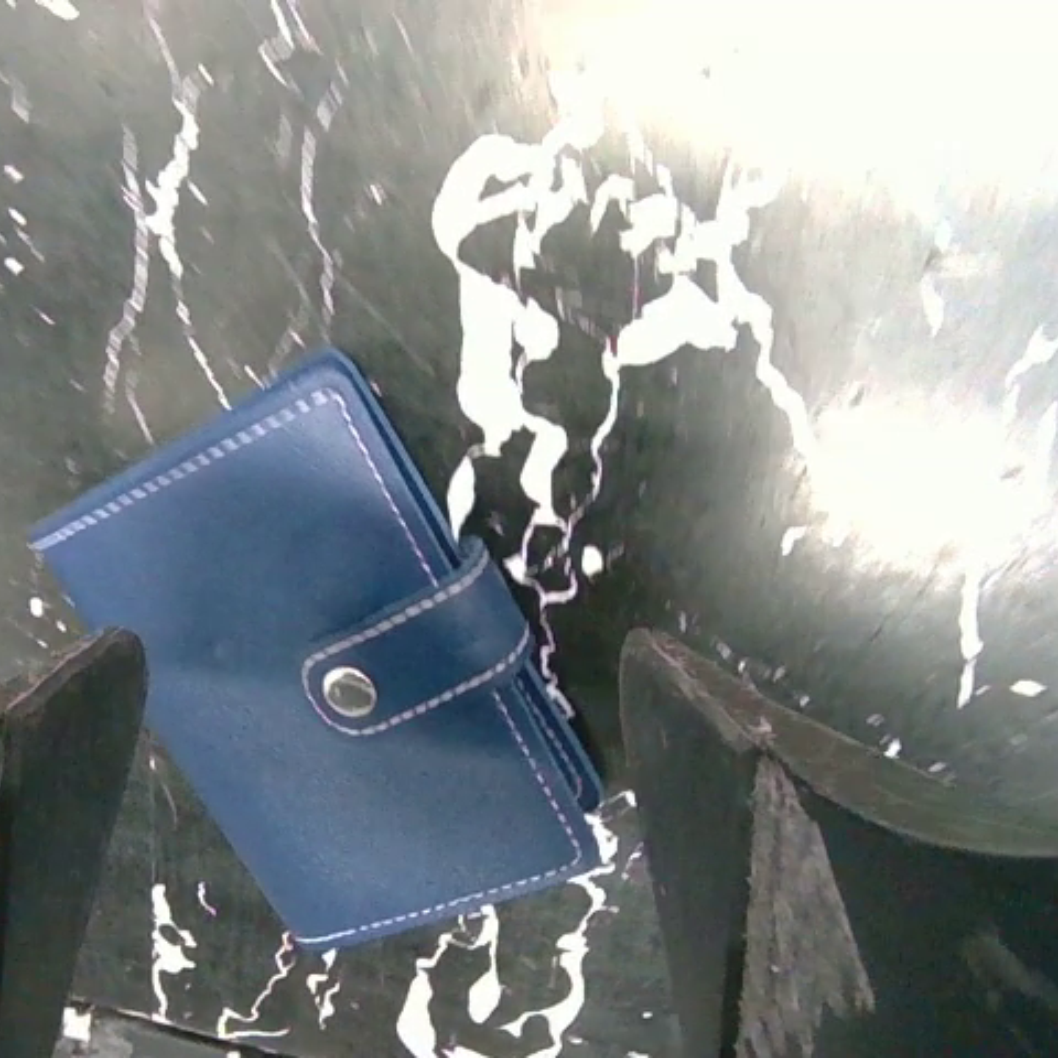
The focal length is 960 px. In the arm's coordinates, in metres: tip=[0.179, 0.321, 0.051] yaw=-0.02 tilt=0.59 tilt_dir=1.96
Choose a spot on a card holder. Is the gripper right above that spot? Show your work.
Card holder: at (338, 673)
Going straight down, the gripper lands at: (407, 603)
Offset right in the picture ≈ -0.013 m
Offset up in the picture ≈ -0.014 m
Picture right, in the arm's axes = (cos(yaw), sin(yaw)) = (cos(-0.02), sin(-0.02)) = (1.000, -0.020)
Picture up, in the arm's axes = (-sin(yaw), cos(yaw)) = (0.020, 1.000)
Move = offset right × picture right + offset up × picture up = -0.013 × (1.000, -0.020) + (-0.014) × (0.020, 1.000) = (-0.013, -0.014) m
New position = tip + move = (0.179, 0.321) + (-0.013, -0.014) = (0.166, 0.307) m
Length of the move = √((-0.013)² + (-0.014)²) = 0.019 m
Lined up (within 0.02 m)? 0.019 < 0.02, so yes
